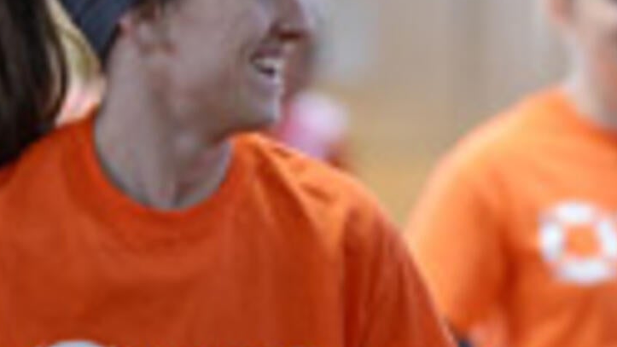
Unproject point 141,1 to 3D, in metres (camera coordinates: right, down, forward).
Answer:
(-0.19, -0.20, 4.95)

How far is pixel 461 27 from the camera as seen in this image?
65.9 ft

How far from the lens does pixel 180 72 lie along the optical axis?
4916 mm

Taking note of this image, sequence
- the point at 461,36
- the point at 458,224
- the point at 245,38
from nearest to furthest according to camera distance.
the point at 245,38 → the point at 458,224 → the point at 461,36

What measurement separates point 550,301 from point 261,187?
8.03 feet

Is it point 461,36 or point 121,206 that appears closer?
point 121,206

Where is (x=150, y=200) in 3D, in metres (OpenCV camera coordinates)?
(-0.18, 0.03, 5.02)

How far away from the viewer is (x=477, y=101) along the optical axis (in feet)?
65.7

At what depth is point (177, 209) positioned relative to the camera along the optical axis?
5016 mm

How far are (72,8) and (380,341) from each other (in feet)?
1.77

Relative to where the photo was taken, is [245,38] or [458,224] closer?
[245,38]

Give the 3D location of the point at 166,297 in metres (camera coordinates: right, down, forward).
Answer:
(-0.16, 0.14, 4.91)

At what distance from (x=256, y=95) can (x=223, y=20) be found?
93mm

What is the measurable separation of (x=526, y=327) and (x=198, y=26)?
2.80 meters

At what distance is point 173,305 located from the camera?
492cm

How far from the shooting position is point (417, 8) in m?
20.1

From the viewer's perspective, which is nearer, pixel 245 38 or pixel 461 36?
pixel 245 38

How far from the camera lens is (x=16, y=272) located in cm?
486

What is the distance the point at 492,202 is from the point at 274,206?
2.52 metres

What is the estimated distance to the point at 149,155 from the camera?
16.5 feet

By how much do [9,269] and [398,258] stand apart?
1.78 ft

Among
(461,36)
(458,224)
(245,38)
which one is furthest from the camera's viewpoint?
(461,36)

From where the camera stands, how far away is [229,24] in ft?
15.9
